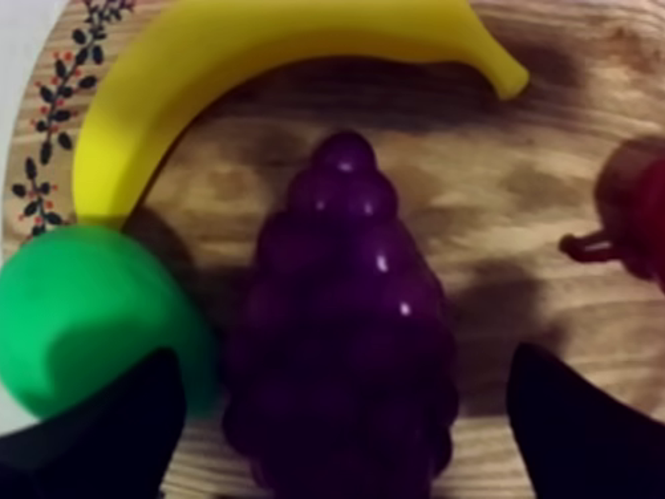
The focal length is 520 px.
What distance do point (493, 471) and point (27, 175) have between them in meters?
0.204

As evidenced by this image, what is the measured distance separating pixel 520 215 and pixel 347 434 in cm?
8.7

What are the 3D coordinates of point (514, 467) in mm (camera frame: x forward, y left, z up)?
(165, -64, -79)

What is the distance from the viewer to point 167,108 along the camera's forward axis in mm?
140

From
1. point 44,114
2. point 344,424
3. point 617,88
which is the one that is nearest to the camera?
point 344,424

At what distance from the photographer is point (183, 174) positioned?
0.168 m

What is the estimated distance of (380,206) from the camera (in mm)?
131

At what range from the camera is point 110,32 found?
0.523 ft

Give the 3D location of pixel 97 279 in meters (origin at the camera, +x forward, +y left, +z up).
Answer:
(0.134, 0.066, -0.008)

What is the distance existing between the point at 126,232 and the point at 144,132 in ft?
0.151

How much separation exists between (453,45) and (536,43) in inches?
1.38

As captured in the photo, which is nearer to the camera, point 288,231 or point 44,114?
point 288,231

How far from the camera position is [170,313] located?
14.3cm

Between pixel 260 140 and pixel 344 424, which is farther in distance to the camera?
pixel 260 140

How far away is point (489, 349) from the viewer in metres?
0.163

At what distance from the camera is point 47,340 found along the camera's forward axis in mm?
128

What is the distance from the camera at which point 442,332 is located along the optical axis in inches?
5.04
